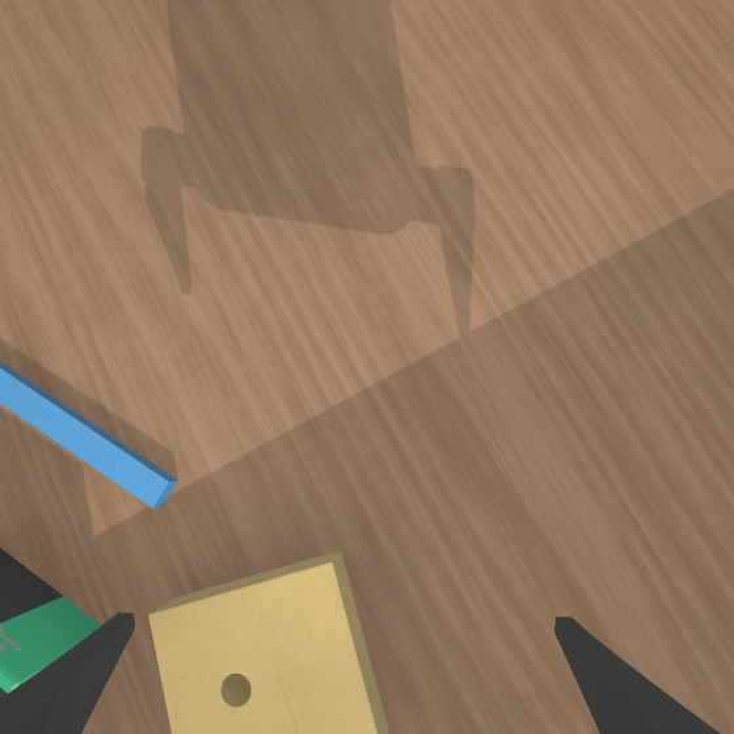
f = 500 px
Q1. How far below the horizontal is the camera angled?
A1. around 80 degrees

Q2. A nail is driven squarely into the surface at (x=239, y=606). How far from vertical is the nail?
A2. around 0 degrees

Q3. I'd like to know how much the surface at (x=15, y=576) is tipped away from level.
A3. around 90 degrees

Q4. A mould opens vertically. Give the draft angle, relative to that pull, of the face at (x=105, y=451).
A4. around 90 degrees

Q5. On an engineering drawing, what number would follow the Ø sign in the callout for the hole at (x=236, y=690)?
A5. around 1 cm

